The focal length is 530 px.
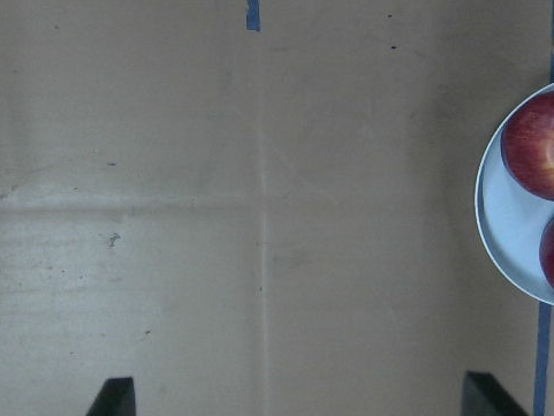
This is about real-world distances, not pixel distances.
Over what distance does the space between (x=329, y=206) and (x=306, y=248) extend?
0.038 meters

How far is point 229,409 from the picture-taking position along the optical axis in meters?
0.452

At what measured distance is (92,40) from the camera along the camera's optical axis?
40.1 centimetres

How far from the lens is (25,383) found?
0.443 m

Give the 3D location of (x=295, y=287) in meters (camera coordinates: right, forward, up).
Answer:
(0.015, 0.437, -0.065)

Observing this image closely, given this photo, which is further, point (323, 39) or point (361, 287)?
point (361, 287)

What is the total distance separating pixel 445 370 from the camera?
0.451 meters

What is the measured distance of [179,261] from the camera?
0.430 metres

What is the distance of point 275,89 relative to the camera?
41.1cm

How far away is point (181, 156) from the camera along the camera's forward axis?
0.417 m

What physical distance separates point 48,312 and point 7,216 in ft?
0.281

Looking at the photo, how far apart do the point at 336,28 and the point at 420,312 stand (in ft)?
0.780

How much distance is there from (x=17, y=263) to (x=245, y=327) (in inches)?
7.58

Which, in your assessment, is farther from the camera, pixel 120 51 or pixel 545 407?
pixel 545 407

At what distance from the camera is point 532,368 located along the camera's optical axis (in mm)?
454

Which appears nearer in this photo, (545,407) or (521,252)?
(521,252)

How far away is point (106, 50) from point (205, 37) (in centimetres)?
7.7

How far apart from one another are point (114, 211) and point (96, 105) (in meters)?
0.085

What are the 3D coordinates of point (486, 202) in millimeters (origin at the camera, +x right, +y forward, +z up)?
(162, 417, 5)

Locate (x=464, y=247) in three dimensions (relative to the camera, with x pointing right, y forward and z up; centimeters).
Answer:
(15.1, 43.5, -3.1)

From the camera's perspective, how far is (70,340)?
17.25 inches
